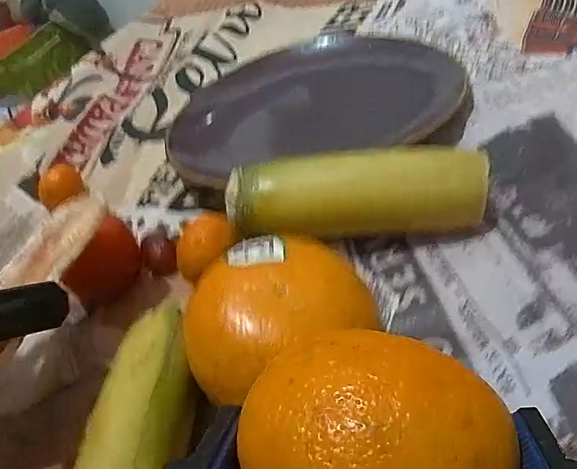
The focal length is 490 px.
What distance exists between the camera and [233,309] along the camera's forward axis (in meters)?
0.150

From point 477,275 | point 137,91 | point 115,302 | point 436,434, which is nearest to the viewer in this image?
point 436,434

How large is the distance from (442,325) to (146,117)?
329 millimetres

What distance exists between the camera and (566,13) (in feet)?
1.098

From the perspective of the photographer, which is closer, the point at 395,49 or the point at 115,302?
the point at 115,302

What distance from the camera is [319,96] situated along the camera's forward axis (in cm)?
33.0

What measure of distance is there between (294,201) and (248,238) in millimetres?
26

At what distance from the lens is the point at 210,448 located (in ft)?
0.311

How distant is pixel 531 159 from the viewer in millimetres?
227

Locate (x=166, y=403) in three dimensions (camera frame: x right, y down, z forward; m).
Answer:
(-0.042, 0.054, 0.152)

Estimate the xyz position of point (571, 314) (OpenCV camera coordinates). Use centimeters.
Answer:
(10.4, 2.8, 15.7)

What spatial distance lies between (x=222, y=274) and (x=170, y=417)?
0.050m

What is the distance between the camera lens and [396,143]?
0.251 m

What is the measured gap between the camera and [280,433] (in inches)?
3.60

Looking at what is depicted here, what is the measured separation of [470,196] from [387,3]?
1.102 ft

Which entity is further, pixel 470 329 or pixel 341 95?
pixel 341 95

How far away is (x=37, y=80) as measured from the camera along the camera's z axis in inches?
56.18

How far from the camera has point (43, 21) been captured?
144.3cm

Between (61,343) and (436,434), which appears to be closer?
(436,434)

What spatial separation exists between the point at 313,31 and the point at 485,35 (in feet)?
0.588

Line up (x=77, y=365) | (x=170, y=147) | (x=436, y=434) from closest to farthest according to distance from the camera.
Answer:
(x=436, y=434), (x=77, y=365), (x=170, y=147)

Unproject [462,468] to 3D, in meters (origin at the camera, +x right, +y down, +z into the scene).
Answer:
(0.032, 0.044, 0.080)

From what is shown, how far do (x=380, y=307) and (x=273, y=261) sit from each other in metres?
0.061
